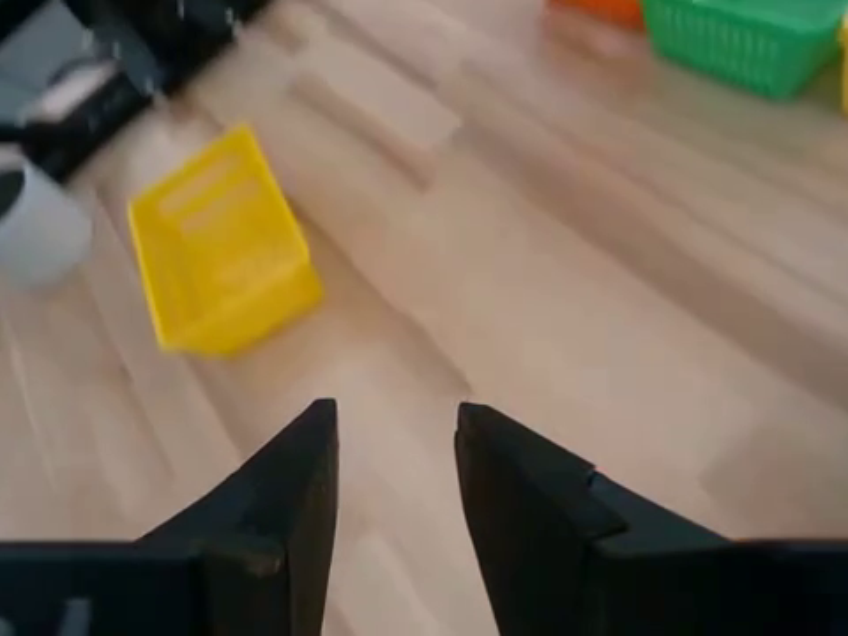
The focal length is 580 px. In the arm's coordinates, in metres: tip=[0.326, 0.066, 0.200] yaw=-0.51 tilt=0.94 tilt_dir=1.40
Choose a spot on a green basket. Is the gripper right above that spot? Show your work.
Green basket: pixel (760, 43)
Going straight down, the gripper lands at: (550, 554)
Gap right in the image ≈ 0.153 m
Gap up in the image ≈ 0.243 m
Image right, in the arm's axes = (cos(yaw), sin(yaw)) = (cos(-0.51), sin(-0.51)) = (0.873, -0.488)
Image up, in the arm's axes = (-sin(yaw), cos(yaw)) = (0.488, 0.873)
Move = gap right × image right + gap up × image up = 0.153 × (0.873, -0.488) + 0.243 × (0.488, 0.873) = (0.252, 0.137) m
New position = tip + move = (0.326, 0.066) + (0.252, 0.137) = (0.578, 0.203) m
Distance to move = √(0.252² + 0.137²) = 0.287 m
Lined up (within 0.02 m)? 0.287 ≥ 0.02, so no
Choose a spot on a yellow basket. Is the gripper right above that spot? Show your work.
Yellow basket: pixel (230, 280)
Going straight down, the gripper lands at: (550, 554)
Gap right in the image ≈ -0.204 m
Gap up in the image ≈ 0.205 m
Image right, in the arm's axes = (cos(yaw), sin(yaw)) = (cos(-0.51), sin(-0.51)) = (0.873, -0.488)
Image up, in the arm's axes = (-sin(yaw), cos(yaw)) = (0.488, 0.873)
Move = gap right × image right + gap up × image up = -0.204 × (0.873, -0.488) + 0.205 × (0.488, 0.873) = (-0.078, 0.279) m
New position = tip + move = (0.326, 0.066) + (-0.078, 0.279) = (0.248, 0.345) m
Distance to move = √((-0.078)² + 0.279²) = 0.290 m
Lined up (within 0.02 m)? 0.290 ≥ 0.02, so no
